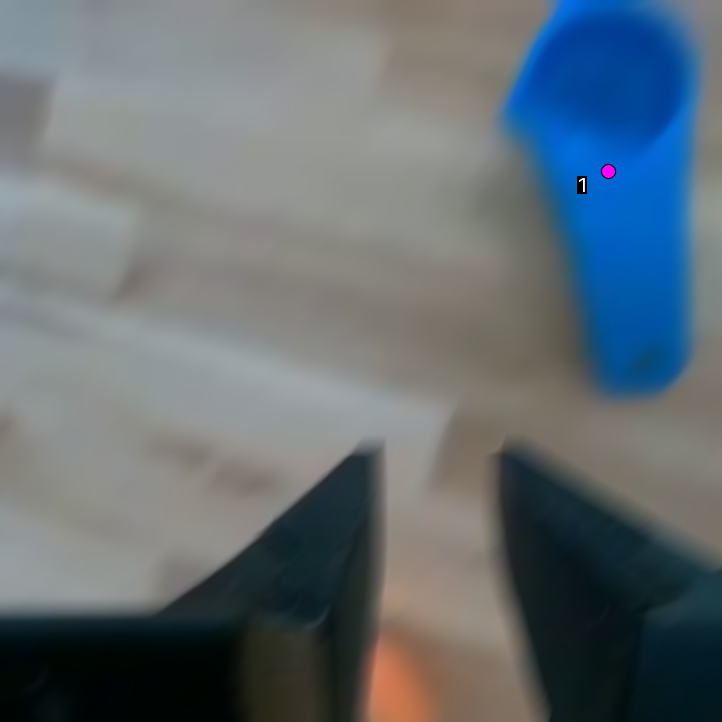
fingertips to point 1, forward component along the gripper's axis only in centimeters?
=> Approximately 12.6 cm.
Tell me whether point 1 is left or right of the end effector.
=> Right.
